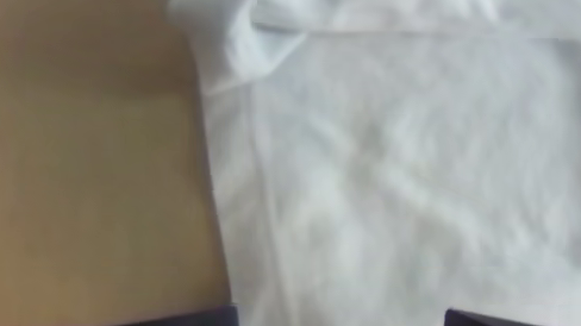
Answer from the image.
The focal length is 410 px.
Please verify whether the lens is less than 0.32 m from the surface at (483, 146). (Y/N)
Y

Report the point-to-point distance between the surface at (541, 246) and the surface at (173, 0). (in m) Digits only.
0.225

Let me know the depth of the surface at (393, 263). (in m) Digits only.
0.169

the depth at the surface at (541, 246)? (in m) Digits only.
0.171

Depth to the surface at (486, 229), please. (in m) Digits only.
0.173

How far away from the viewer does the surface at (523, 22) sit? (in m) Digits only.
0.204

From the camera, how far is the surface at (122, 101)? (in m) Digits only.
0.185

